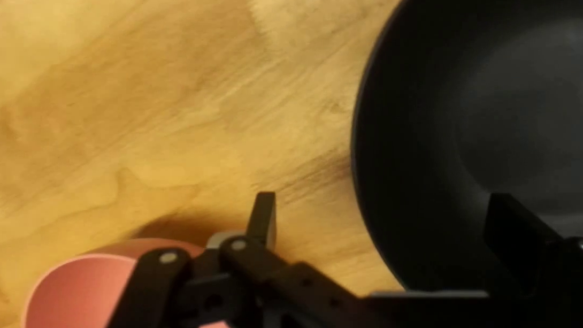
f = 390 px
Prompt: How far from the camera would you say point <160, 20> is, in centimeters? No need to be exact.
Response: 24 cm

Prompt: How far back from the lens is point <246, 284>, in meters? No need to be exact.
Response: 0.10 m

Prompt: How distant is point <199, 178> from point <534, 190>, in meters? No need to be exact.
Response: 0.19 m

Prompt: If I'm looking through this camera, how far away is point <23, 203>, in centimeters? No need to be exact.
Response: 32 cm

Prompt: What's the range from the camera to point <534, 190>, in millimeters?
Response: 191 mm

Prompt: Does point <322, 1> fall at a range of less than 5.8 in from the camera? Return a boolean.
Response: false

